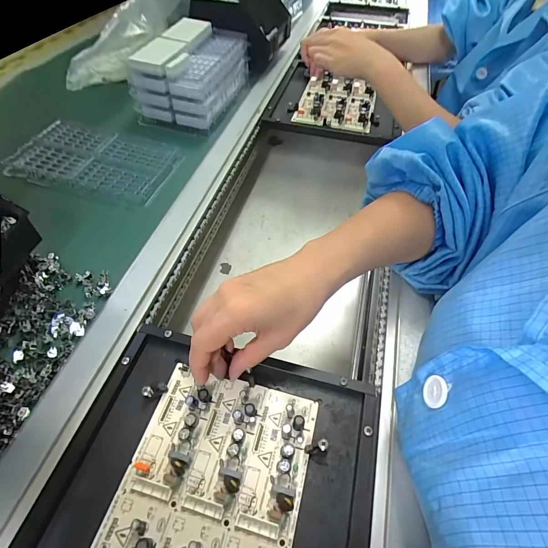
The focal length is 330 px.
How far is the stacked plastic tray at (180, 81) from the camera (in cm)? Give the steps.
Endpoints: (127, 74), (248, 74)
Actual size ~ 21.0 cm
Size in pixels = 248 - 127 = 121 px
Distance = focal length * actual size / size in pixels = 330 * 21.0 / 121 = 57.3 cm
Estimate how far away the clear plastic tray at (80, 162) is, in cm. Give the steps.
Endpoints: (21, 146), (167, 179)
Actual size ~ 21.5 cm
Size in pixels = sqrt((167 - 21)**2 + (179 - 146)**2) = 150 px
Distance = focal length * actual size / size in pixels = 330 * 21.5 / 150 = 47.3 cm
